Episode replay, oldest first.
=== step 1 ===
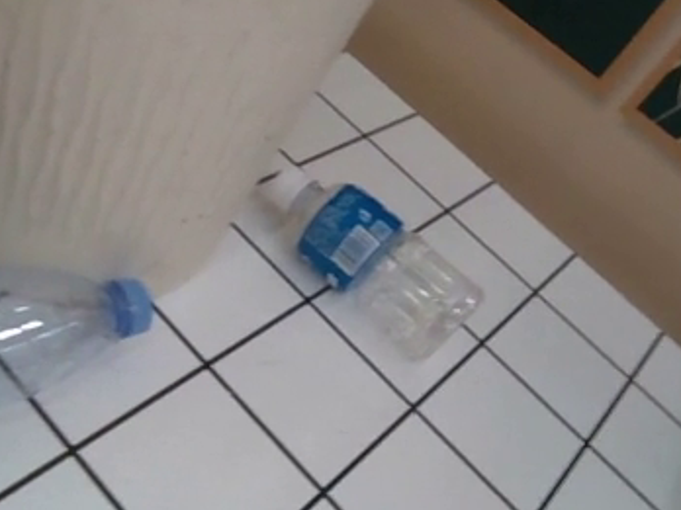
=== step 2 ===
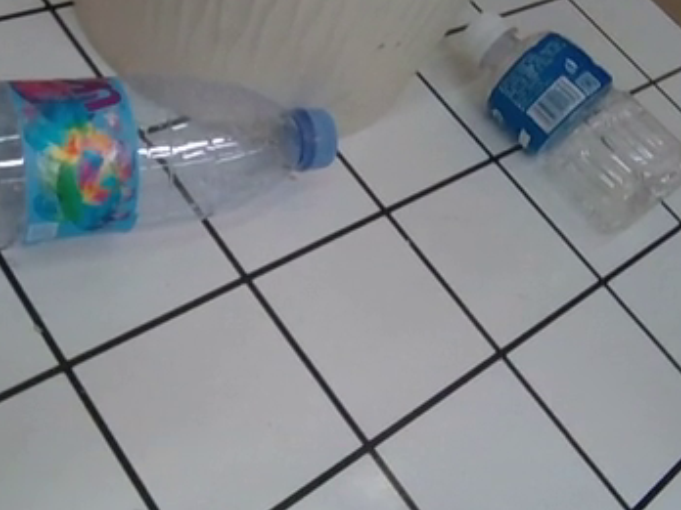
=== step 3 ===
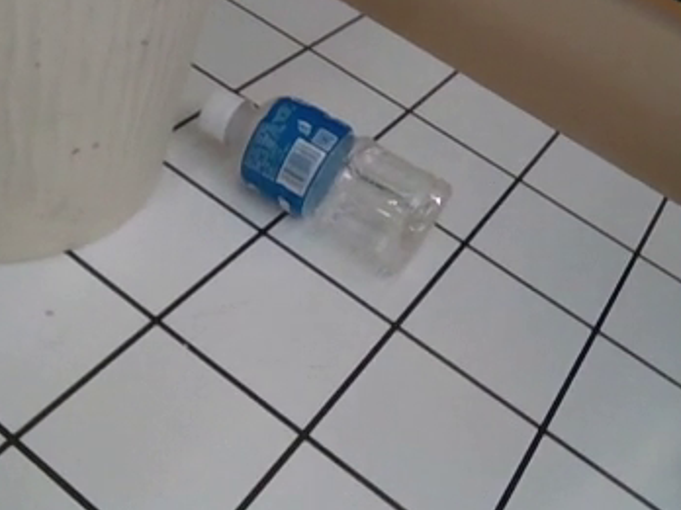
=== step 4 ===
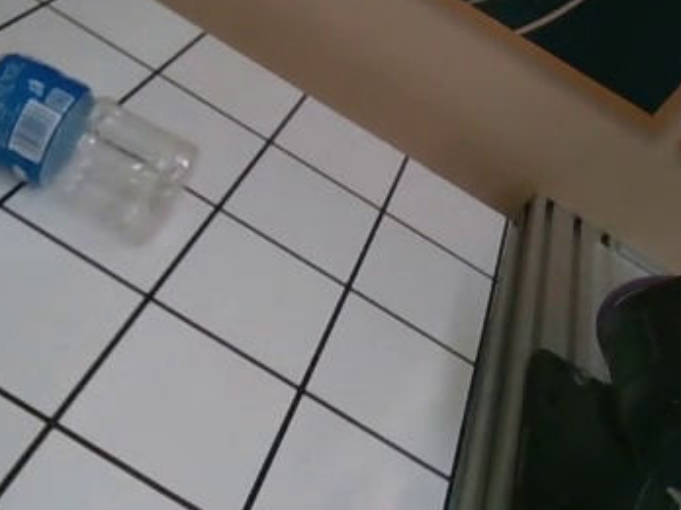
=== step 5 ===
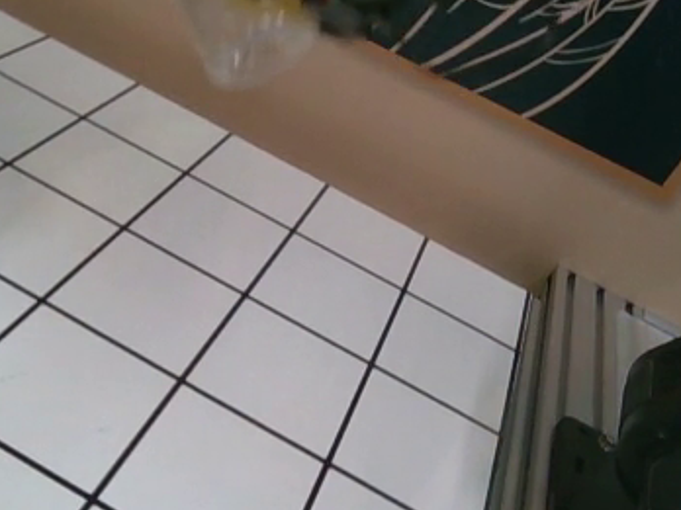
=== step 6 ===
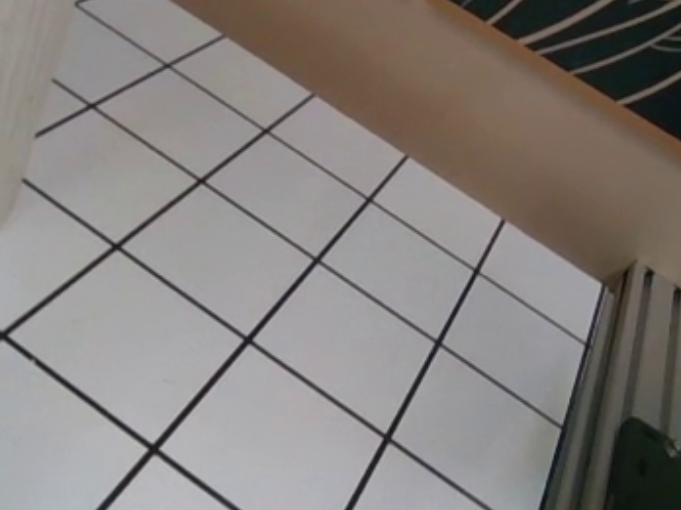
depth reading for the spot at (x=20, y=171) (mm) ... 425
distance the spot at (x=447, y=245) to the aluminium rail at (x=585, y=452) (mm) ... 188
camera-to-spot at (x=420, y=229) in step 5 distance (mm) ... 773
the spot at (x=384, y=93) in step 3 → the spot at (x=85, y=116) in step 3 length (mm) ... 338
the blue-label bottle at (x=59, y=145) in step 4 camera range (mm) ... 413
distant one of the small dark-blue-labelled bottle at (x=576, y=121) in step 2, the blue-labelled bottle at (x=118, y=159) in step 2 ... small dark-blue-labelled bottle
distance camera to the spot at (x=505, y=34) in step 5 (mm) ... 668
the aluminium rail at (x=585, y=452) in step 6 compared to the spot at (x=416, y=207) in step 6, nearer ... aluminium rail at (x=585, y=452) in step 6
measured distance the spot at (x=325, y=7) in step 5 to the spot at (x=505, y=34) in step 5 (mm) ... 332
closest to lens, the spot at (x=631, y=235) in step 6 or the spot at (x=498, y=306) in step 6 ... spot at (x=498, y=306) in step 6
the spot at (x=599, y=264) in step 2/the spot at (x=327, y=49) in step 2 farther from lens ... spot at (x=599, y=264) in step 2
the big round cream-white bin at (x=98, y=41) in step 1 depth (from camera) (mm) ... 303
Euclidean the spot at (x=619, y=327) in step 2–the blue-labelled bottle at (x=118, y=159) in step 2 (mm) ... 302
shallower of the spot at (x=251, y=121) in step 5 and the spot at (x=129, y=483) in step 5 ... spot at (x=129, y=483) in step 5
